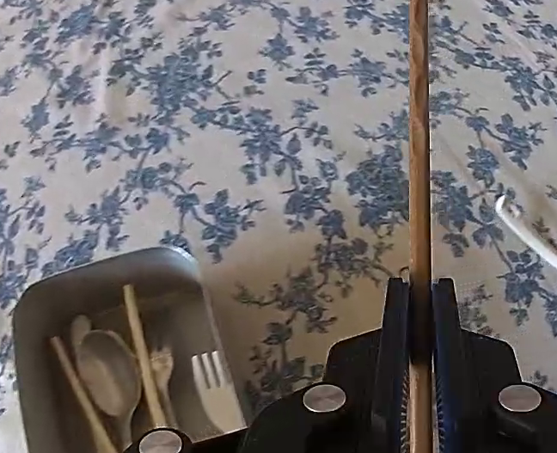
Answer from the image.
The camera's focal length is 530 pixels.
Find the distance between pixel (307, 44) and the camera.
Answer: 45.8 cm
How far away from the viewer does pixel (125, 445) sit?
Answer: 27.9 cm
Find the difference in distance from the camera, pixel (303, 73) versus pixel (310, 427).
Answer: 36.0 cm
